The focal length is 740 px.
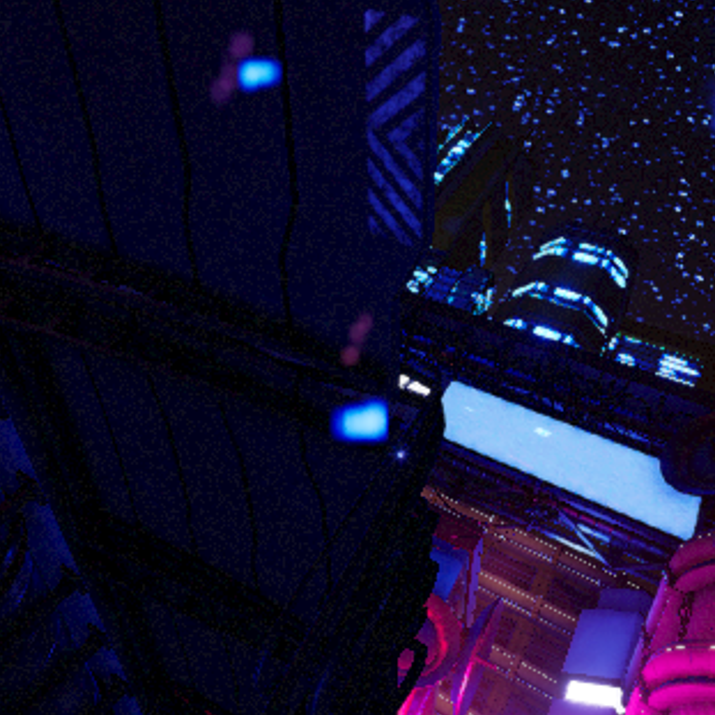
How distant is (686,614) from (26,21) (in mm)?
31870

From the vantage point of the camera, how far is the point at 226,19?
3750 millimetres

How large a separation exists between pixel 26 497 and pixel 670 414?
3674cm

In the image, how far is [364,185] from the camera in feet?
13.1

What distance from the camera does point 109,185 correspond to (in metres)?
5.28

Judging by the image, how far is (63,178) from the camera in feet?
18.0

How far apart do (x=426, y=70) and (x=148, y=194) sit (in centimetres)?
259

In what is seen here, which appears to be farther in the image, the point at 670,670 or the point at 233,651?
the point at 670,670

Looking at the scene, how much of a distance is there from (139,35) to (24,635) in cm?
816

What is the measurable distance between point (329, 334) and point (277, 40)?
2.06 meters

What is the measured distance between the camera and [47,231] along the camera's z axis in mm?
6058

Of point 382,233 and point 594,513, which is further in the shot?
point 594,513

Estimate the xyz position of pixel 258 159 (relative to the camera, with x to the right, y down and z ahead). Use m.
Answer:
(-0.61, -1.23, 4.33)

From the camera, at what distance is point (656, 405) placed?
40531 mm

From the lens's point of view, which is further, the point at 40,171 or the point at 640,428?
the point at 640,428

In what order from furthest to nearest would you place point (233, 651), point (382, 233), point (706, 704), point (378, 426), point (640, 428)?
point (640, 428) > point (706, 704) > point (233, 651) > point (378, 426) > point (382, 233)

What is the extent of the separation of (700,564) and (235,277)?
29782 millimetres

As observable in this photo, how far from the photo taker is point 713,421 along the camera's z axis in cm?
3491

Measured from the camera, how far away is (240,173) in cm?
449

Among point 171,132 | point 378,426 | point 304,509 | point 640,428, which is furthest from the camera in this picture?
point 640,428

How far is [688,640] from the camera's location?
91.3 ft

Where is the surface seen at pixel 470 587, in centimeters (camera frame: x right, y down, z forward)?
(542, 1098, 4024)

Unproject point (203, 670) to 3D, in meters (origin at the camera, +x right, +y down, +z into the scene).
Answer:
(-2.30, 4.37, 11.53)
